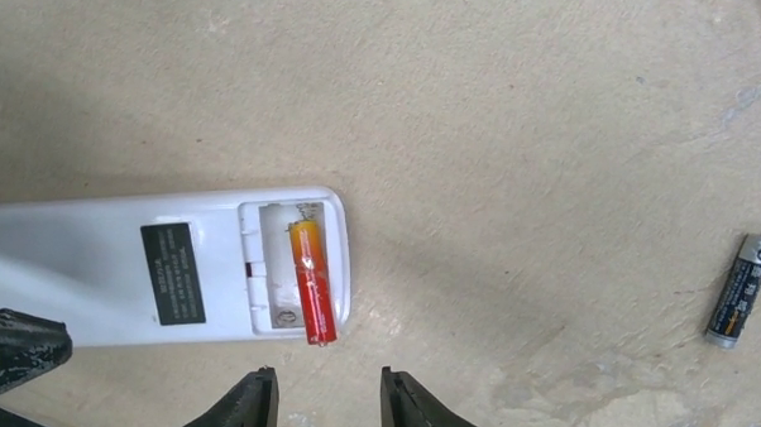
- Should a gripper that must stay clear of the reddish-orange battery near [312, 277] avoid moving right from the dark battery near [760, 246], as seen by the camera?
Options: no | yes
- no
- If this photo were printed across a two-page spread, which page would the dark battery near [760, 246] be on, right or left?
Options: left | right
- right
